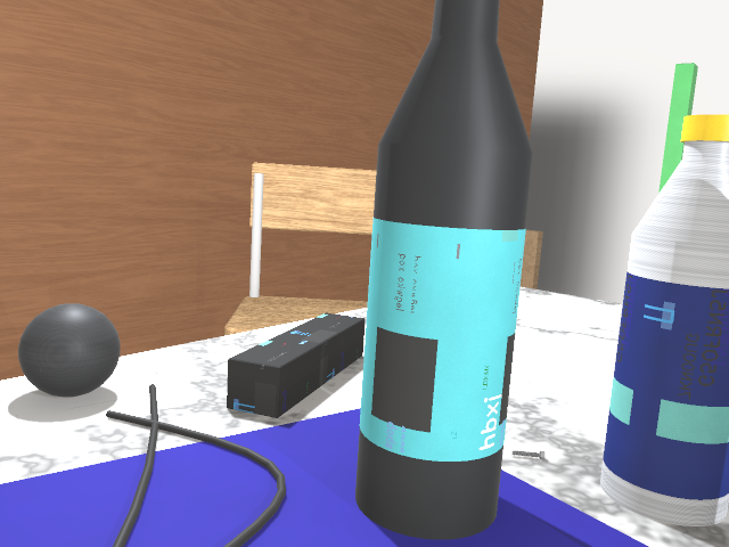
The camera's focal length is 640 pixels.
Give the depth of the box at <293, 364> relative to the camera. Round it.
46 centimeters
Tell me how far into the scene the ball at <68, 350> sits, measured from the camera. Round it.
43 centimeters
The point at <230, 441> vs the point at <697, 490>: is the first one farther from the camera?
yes
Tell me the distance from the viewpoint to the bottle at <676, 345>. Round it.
32 centimeters
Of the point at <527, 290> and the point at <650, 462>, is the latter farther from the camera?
no
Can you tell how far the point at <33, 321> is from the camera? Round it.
44 centimeters
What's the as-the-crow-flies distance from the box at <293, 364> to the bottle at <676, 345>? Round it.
25 centimeters
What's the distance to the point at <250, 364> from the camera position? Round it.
44 centimeters
